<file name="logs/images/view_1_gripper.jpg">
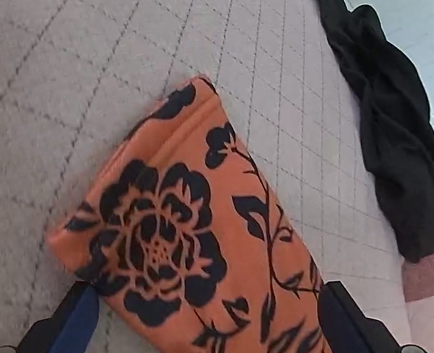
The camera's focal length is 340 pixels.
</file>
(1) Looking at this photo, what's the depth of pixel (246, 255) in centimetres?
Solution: From the lens, pixel (246, 255) is about 17.6 cm away.
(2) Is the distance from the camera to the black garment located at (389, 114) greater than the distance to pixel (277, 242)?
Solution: Yes.
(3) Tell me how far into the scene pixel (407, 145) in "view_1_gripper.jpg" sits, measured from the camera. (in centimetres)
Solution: Measured from the camera, pixel (407, 145) in "view_1_gripper.jpg" is 38.7 cm away.
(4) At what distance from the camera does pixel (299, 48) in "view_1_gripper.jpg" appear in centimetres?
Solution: The depth of pixel (299, 48) in "view_1_gripper.jpg" is 33.2 cm.
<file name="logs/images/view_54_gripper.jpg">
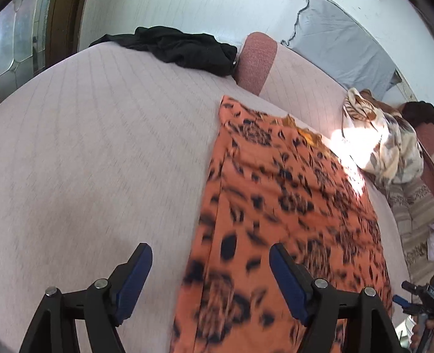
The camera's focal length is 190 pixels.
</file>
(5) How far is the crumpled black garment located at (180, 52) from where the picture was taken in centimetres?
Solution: Relative to the camera, the crumpled black garment located at (180, 52) sits at a depth of 43.0 cm.
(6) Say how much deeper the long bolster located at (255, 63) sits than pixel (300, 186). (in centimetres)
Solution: The depth of the long bolster located at (255, 63) minus the depth of pixel (300, 186) comes out to 25.0 cm.
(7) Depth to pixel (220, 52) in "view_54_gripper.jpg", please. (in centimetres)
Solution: The estimated depth of pixel (220, 52) in "view_54_gripper.jpg" from the camera is 47.4 cm.
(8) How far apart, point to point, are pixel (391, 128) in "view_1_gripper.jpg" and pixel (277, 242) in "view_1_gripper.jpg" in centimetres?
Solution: As the crow flies, pixel (391, 128) in "view_1_gripper.jpg" to pixel (277, 242) in "view_1_gripper.jpg" is 29.4 cm.
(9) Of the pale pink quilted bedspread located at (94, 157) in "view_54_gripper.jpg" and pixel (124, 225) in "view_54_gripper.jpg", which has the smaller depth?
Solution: Of the pale pink quilted bedspread located at (94, 157) in "view_54_gripper.jpg" and pixel (124, 225) in "view_54_gripper.jpg", the camera is closer to pixel (124, 225) in "view_54_gripper.jpg".
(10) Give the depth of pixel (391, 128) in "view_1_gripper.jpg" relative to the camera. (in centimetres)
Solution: Pixel (391, 128) in "view_1_gripper.jpg" sits 39.5 cm from the camera.
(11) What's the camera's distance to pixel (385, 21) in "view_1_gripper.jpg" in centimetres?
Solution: From the lens, pixel (385, 21) in "view_1_gripper.jpg" is about 65.9 cm away.
